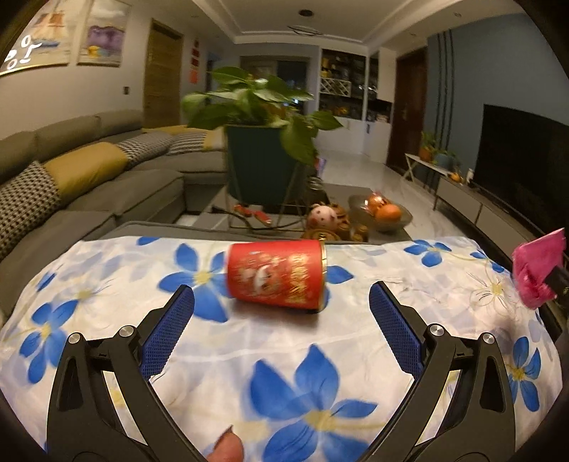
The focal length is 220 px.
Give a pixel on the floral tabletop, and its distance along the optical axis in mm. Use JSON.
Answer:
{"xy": [107, 270], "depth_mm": 183}

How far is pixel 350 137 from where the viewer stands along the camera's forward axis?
417.0 centimetres

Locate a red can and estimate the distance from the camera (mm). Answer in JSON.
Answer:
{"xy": [276, 275], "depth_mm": 168}

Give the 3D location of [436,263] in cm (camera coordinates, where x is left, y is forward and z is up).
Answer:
(-21.1, 23.9, -5.2)

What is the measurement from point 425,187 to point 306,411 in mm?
3072

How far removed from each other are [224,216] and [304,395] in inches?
23.32

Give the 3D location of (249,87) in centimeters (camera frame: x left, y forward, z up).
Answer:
(5.2, 28.9, 21.8)

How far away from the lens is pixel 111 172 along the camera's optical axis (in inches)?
41.17

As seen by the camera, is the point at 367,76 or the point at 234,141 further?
the point at 367,76

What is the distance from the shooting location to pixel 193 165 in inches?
51.64

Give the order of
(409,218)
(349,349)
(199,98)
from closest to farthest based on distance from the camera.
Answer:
(349,349) → (199,98) → (409,218)

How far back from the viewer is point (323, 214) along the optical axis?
50.8 cm

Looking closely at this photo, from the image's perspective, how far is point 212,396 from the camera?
103 mm

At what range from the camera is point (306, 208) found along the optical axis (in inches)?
22.63

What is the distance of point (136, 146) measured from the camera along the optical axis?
1317mm

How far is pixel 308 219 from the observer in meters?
0.514

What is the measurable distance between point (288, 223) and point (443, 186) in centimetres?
192.5

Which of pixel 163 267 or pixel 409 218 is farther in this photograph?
pixel 409 218

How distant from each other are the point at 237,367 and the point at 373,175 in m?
3.087
